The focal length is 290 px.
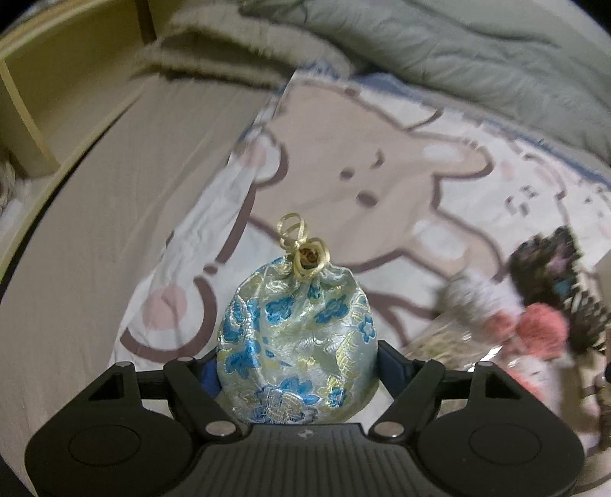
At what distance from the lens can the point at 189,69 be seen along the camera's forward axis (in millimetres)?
496

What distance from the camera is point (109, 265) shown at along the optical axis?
0.894 feet

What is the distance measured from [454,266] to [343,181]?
0.165 metres

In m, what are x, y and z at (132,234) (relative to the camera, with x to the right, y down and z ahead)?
(-0.208, -0.054, 0.295)

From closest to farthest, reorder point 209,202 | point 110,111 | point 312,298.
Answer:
point 312,298 → point 209,202 → point 110,111

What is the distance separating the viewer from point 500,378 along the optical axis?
0.075 metres

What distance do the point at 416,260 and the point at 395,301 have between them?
5.5 cm

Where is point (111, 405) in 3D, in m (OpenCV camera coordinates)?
(-0.054, 0.035, 0.060)

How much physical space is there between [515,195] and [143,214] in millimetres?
525

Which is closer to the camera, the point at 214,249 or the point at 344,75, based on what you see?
the point at 214,249

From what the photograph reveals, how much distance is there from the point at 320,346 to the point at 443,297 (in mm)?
169

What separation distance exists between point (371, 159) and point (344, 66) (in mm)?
326

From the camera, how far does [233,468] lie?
47 mm

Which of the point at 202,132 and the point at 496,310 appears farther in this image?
the point at 202,132

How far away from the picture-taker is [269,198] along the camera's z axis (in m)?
0.310

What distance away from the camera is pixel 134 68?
0.546m

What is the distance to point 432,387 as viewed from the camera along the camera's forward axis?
78 mm

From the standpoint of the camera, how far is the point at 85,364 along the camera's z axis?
0.213 m

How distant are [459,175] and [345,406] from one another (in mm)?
372

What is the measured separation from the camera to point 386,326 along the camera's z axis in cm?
24.0

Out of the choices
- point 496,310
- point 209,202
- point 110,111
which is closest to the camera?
point 496,310

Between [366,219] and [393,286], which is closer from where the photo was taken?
[393,286]

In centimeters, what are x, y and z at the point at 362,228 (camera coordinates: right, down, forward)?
(6.1, -5.4, 29.5)
